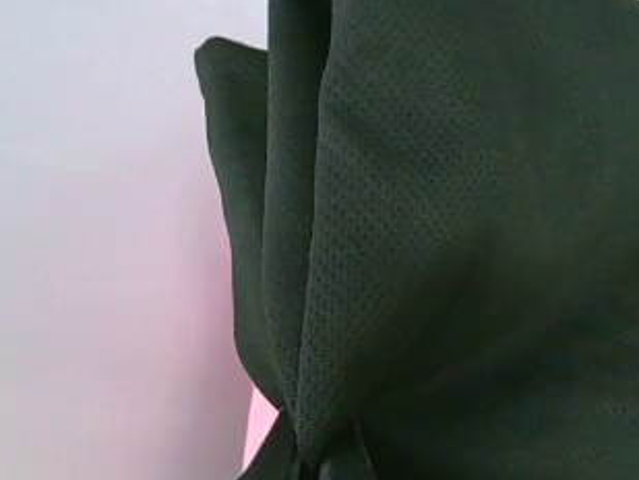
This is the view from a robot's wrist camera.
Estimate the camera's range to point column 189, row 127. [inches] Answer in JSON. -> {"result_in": 14}
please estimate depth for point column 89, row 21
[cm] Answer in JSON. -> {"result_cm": 31}
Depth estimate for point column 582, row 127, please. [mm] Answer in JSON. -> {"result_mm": 168}
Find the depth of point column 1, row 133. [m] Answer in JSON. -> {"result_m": 0.29}
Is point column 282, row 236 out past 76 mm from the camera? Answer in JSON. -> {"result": true}
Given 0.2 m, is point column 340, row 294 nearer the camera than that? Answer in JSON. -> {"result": true}
